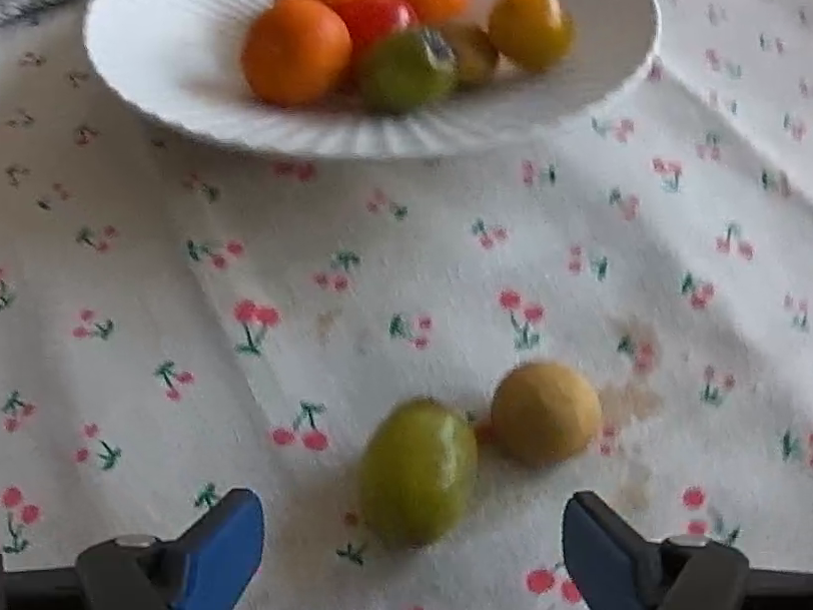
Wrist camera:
In Hebrew reading order, which of the small tan fruit located at (543, 409) or the green fruit located at (421, 463) would be read last?
Answer:
the green fruit
For someone behind the camera facing the same way, is the small tan fruit located at (543, 409) on their left-hand side?
Answer:
no
